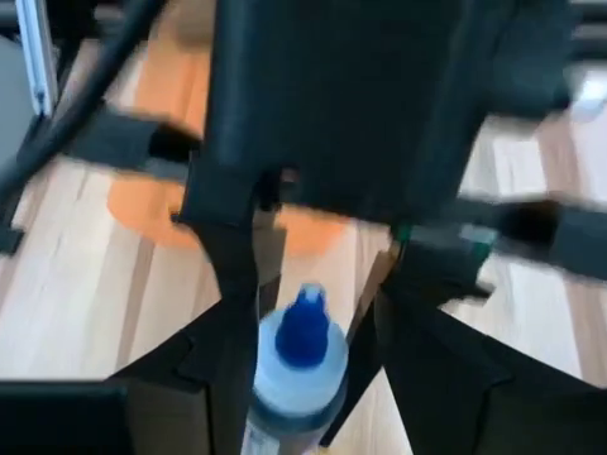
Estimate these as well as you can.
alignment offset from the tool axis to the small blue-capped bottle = left by 0.005 metres and down by 0.024 metres
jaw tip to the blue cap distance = 0.007 metres
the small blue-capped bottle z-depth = 0.112 metres
